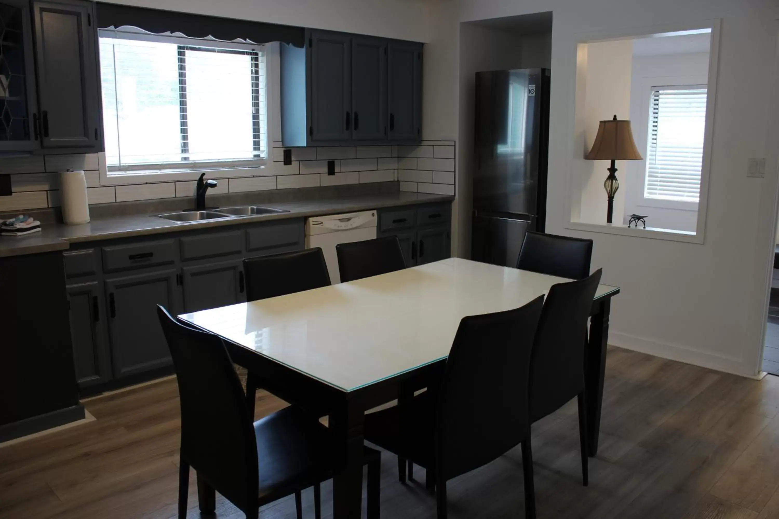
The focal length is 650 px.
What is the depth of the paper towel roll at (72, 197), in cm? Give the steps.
Edges: (71, 170), (77, 224)
Physical size ≈ 29.9 cm
Size in the image = √((77 - 71)² + (224 - 170)²) = 54 px
Depth = focal length × physical size / size in the image = 650 × 29.9 / 54 = 359.9 cm
